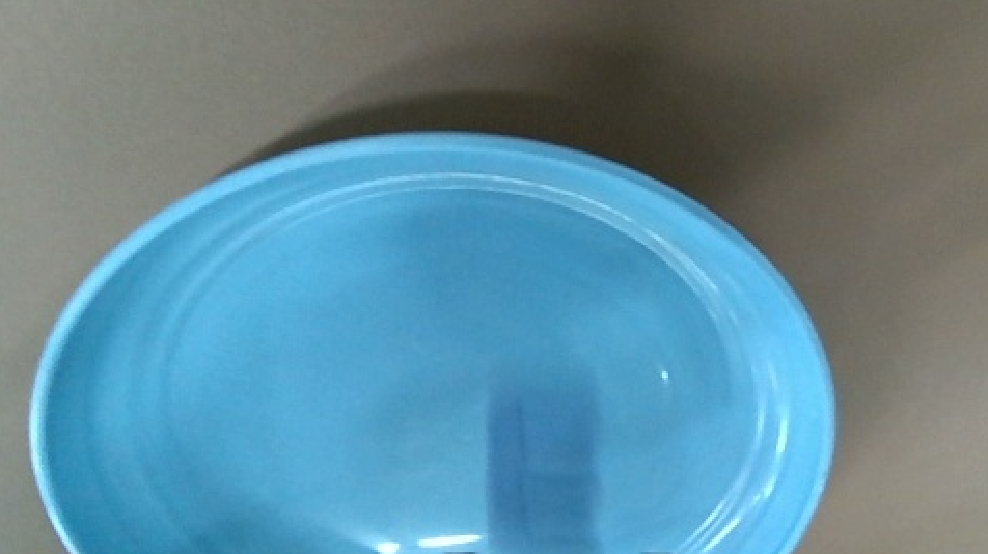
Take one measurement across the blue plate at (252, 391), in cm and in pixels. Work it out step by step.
Physical size ≈ 19.1 cm
Edges: (36, 374), (830, 460)
Size in pixels = √((830 - 36)² + (460 - 374)²) = 799 px
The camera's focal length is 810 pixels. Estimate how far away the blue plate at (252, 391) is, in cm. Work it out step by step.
Distance from the camera = focal length × physical size / size in pixels = 810 × 19.1 / 799 = 19.4 cm
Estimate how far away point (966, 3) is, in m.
0.185
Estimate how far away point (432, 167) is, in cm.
17.3
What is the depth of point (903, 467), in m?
0.264
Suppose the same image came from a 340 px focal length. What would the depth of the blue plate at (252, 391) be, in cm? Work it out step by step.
Distance from the camera = focal length × physical size / size in pixels = 340 × 19.1 / 799 = 8.1 cm
